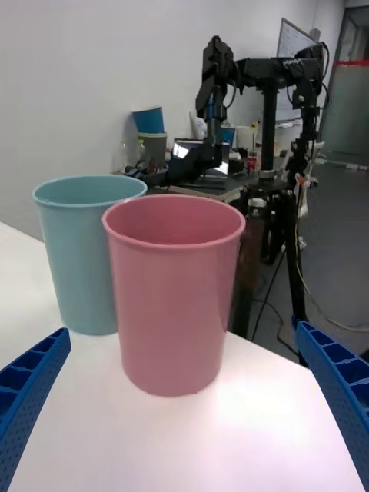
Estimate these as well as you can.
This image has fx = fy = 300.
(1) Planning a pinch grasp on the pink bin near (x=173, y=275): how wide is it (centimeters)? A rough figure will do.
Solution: 14 centimeters.
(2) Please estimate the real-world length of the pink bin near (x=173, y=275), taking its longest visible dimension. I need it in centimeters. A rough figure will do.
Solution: 27 centimeters.
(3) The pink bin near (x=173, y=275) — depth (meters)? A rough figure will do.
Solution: 0.30 meters.
